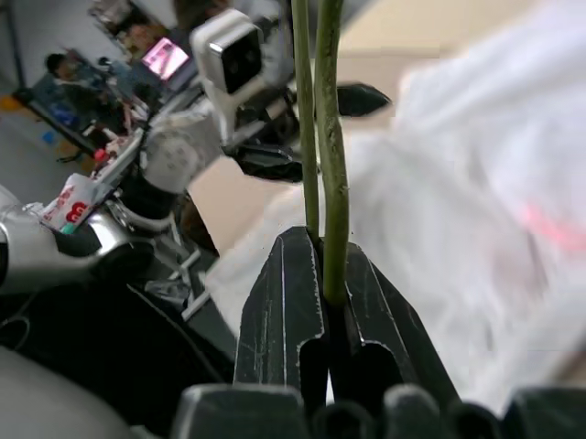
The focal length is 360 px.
Pixel <528, 112> sits deeper in the scene than pixel <320, 57>, by 23 cm.
The z-distance from the camera to pixel <311, 183> is 9 cm.
For pixel <269, 115> versus pixel <55, 274>, the deeper object is pixel <55, 274>.
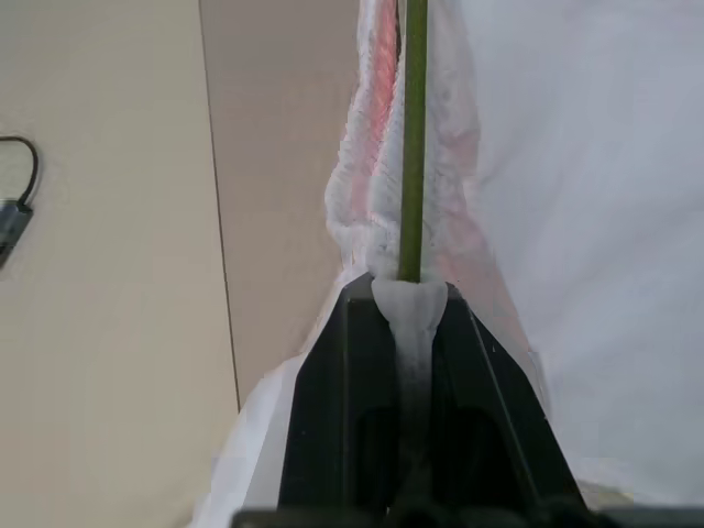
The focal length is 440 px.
The z-distance from the camera to pixel <677, 237> is 21 cm.
For pixel <535, 85> versus pixel <234, 345>, the deeper object is pixel <234, 345>.
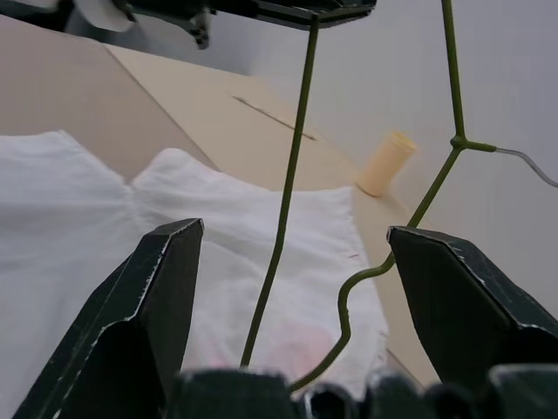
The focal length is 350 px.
The z-distance from the camera to pixel <118, 195> is 34 cm.
For pixel <130, 272> versus pixel <218, 356>, the deeper object is pixel <218, 356>.
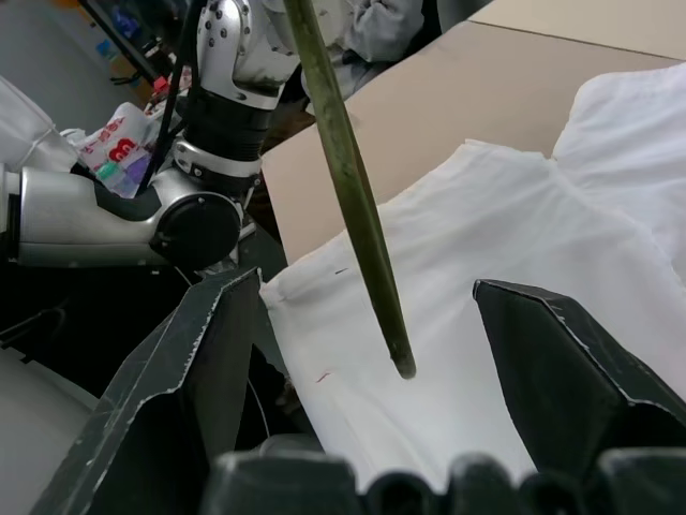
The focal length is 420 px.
The z-distance from the camera to pixel <206, 312> is 7 cm.
For pixel <366, 411> versus pixel <306, 353>, the deeper object is pixel <306, 353>.
